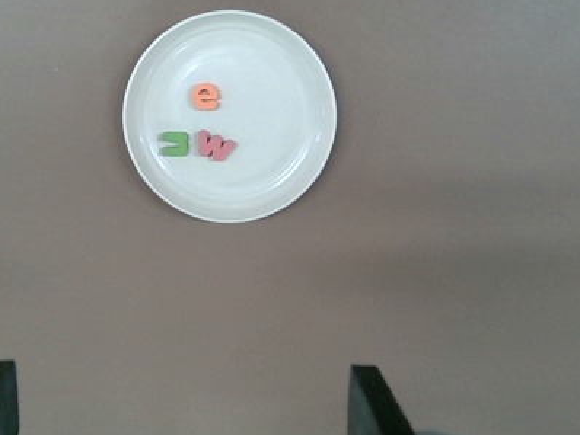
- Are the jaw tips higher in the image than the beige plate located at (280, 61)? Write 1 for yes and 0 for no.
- 0
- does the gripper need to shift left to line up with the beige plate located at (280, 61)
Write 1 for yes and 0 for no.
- 0
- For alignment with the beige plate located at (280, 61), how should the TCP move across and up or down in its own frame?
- right by 6.6 cm / up by 12.0 cm
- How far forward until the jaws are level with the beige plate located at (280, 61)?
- approx. 38.1 cm
